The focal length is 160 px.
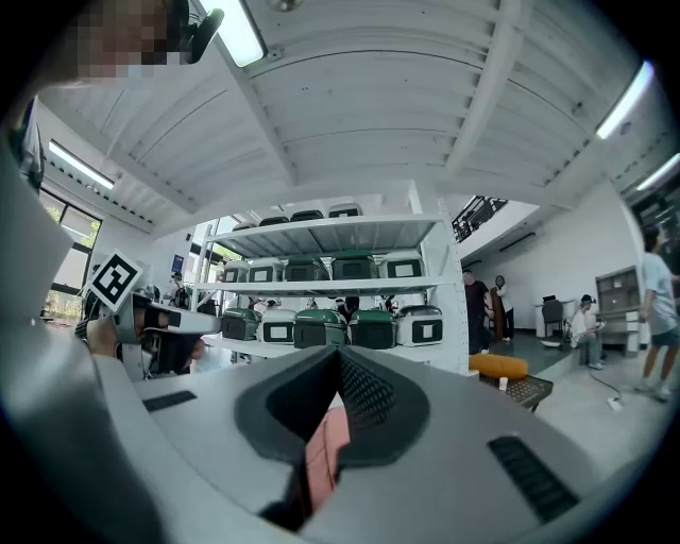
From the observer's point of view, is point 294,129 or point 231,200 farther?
point 231,200

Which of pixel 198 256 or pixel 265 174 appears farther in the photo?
pixel 198 256

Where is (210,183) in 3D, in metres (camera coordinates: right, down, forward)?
(-1.865, -1.226, 1.758)

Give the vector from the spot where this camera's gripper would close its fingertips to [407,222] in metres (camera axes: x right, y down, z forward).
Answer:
(0.447, -0.360, 0.891)

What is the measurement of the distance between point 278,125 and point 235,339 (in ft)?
6.359

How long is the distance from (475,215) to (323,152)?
437.7cm

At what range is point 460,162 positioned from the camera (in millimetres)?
1301

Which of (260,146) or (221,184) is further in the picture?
(221,184)

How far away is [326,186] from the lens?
1.741 m

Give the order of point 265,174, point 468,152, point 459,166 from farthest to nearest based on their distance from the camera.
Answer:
1. point 265,174
2. point 459,166
3. point 468,152

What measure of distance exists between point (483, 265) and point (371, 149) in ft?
17.458

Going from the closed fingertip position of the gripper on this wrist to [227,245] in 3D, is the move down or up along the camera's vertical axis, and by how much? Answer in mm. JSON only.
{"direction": "up", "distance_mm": 272}

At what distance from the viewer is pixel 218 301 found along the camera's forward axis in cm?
457.2

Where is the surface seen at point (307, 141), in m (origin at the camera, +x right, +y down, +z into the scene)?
(-0.351, -1.329, 1.402)

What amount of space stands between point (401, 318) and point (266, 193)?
2.074 m

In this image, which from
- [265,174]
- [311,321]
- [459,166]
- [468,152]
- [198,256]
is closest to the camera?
[311,321]

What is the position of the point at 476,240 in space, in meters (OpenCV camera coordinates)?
(3.610, -0.751, 3.497)

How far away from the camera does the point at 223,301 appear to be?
4841mm

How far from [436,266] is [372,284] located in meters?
0.787

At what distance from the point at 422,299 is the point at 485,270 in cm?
487.5

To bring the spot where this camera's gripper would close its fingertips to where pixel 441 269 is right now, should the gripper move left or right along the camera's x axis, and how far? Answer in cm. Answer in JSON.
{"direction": "right", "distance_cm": 73.5}

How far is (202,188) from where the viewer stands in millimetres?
1810

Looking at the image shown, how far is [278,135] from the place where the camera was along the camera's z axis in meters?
1.282

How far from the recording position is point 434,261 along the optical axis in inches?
51.77

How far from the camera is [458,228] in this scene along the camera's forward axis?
179.03 inches

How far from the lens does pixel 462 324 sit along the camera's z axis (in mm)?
766

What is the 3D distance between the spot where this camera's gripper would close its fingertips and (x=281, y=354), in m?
0.953
